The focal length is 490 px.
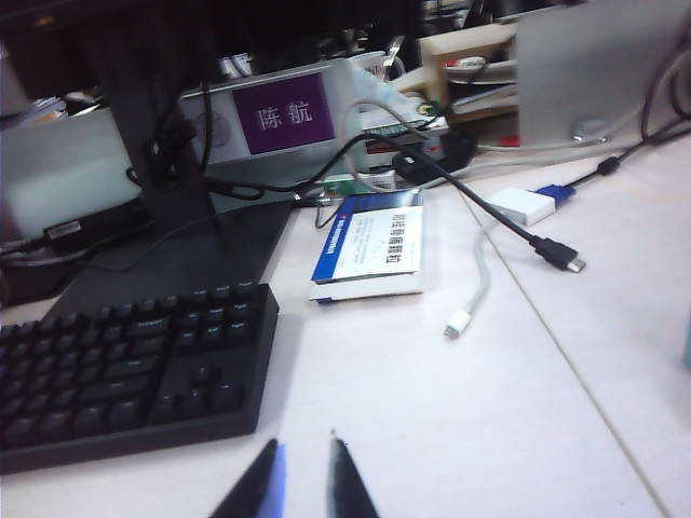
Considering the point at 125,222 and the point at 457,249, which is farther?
the point at 125,222

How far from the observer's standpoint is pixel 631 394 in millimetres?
282

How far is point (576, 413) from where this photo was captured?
278 millimetres

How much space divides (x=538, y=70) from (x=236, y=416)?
0.52m

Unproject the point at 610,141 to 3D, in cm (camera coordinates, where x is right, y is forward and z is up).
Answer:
(31.9, 61.5, 14.8)

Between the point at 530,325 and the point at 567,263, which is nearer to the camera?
the point at 530,325

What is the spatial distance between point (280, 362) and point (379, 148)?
366mm

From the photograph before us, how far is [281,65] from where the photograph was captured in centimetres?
67.7

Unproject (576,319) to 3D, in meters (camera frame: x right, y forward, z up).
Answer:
(0.155, 0.345, -0.042)

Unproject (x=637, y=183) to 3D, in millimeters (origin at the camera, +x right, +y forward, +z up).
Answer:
(291, 507, 78)

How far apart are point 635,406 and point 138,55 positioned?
0.52 metres

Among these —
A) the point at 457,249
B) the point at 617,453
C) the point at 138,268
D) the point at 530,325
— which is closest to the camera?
the point at 617,453

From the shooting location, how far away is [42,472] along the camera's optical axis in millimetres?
319

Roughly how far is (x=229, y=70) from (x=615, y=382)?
57.7 cm

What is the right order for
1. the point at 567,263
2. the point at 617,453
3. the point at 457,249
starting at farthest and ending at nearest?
the point at 457,249
the point at 567,263
the point at 617,453

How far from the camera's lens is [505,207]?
19.25 inches

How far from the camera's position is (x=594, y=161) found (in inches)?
22.74

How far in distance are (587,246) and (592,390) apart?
0.17m

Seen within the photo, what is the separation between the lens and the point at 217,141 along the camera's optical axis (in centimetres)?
60.8

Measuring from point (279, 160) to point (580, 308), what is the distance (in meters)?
0.41

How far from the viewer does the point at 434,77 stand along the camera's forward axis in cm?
68.1

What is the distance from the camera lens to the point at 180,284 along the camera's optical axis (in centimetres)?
49.1
